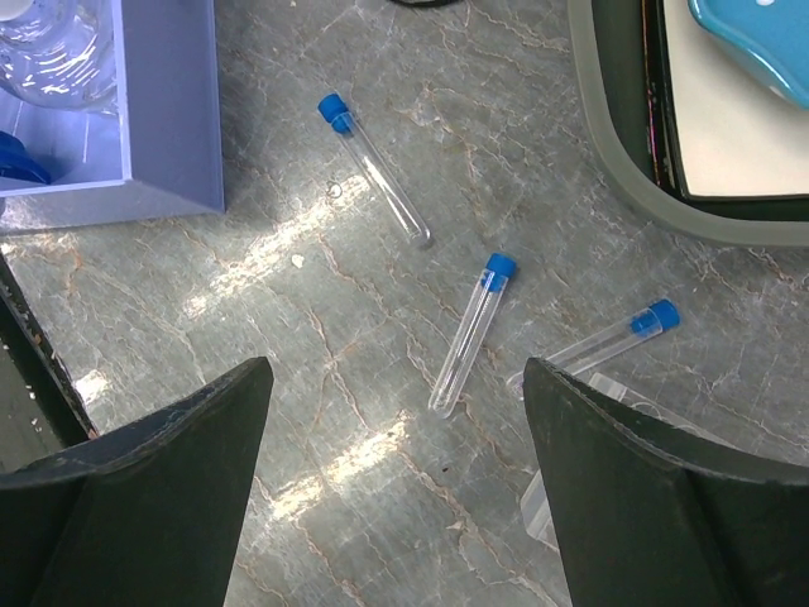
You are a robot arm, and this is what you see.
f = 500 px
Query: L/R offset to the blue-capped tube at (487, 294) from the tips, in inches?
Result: right: 1.7
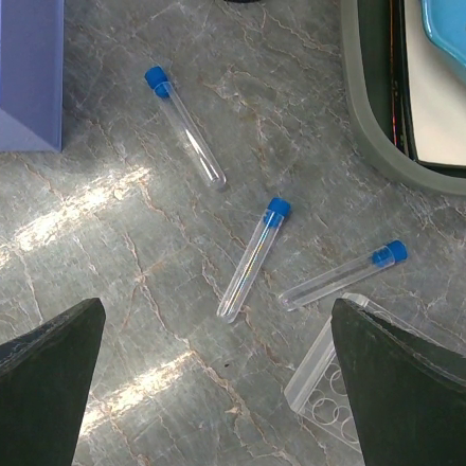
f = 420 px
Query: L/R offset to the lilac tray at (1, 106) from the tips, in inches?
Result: left: 4.1
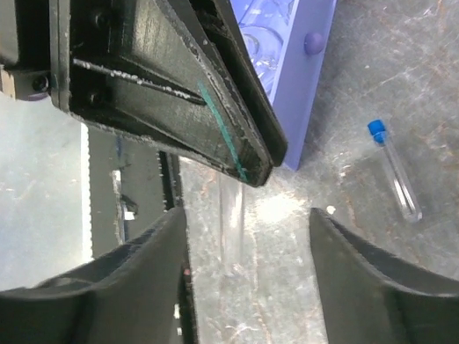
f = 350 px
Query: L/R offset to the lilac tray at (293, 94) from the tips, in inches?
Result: right: 1.5
